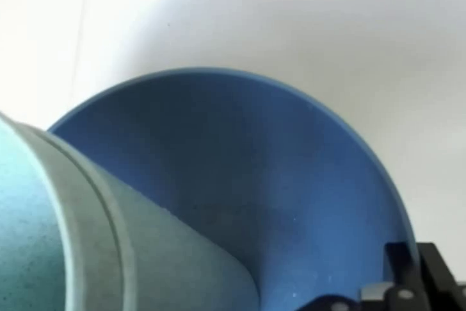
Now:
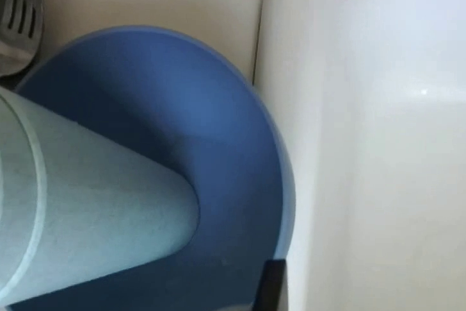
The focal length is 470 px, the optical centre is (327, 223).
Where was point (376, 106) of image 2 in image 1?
hidden
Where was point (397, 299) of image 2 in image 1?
out of view
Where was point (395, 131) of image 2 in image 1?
hidden
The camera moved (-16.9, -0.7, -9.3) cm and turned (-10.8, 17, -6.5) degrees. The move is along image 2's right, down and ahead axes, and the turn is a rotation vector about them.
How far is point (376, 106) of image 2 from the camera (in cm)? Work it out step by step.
Match in image 1: hidden, so can't triangulate
Depth: about 46.5 cm
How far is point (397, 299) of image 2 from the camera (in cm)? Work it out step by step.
Match in image 1: out of view, so can't triangulate
Depth: about 48.1 cm
